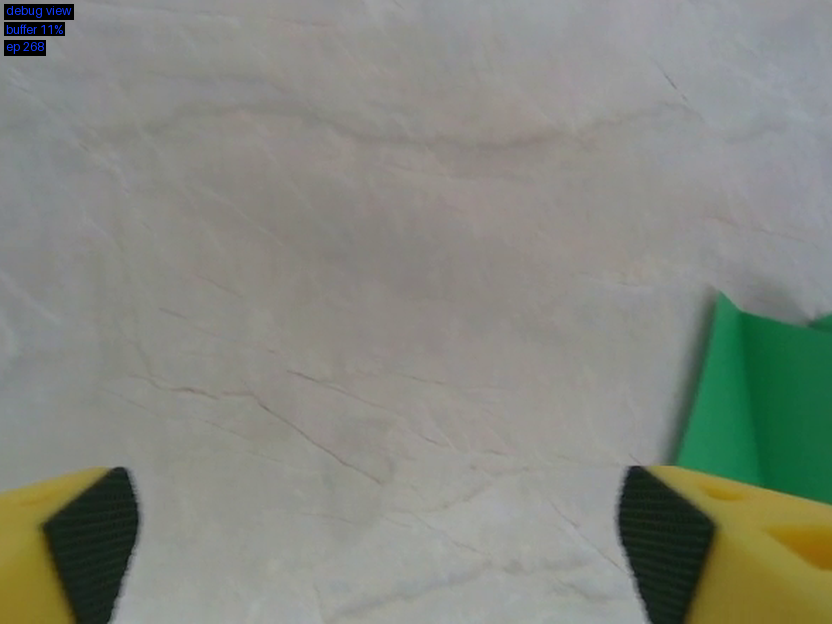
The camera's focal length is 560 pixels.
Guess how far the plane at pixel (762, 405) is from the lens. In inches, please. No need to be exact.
10 inches
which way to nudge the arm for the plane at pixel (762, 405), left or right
right
